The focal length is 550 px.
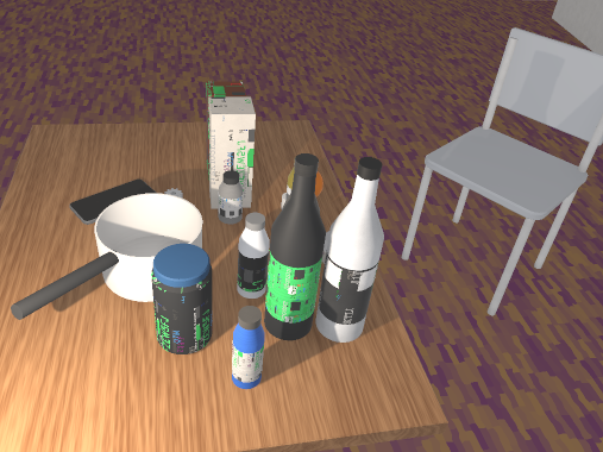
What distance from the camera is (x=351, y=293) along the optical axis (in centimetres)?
79.1

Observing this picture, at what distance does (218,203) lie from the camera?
1084mm

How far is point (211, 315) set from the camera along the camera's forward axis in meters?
0.802

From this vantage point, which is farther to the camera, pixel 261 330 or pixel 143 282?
pixel 143 282

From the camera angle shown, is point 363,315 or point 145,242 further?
point 145,242

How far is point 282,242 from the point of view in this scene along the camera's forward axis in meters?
0.738

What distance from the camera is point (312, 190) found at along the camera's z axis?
0.711 m

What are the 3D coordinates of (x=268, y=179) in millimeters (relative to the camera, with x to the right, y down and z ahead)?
(-73, -102, 1192)

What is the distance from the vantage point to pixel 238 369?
2.470 feet

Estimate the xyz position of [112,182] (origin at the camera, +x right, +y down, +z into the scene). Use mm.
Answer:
(-392, -90, 1128)

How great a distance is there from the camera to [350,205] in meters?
0.739

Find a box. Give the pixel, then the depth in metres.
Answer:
(231, 143), 1.004 metres

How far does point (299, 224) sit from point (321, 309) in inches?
7.00

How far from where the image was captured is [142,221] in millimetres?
978

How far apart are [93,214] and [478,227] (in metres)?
1.799

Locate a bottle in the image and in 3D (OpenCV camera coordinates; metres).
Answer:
(252, 257), at (-0.076, 0.049, 0.854)

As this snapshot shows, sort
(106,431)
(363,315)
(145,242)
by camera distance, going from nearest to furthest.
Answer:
(106,431) < (363,315) < (145,242)

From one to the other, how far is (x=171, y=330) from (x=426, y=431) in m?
0.376

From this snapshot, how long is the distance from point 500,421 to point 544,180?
31.31 inches

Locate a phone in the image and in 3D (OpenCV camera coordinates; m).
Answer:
(105, 198), at (-0.386, -0.055, 1.071)
